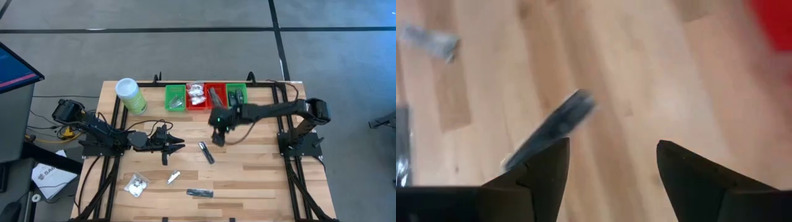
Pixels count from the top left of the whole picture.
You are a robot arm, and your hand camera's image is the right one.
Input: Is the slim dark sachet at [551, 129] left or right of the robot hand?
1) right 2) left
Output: 2
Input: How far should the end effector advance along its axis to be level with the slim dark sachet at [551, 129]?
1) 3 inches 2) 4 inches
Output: 2
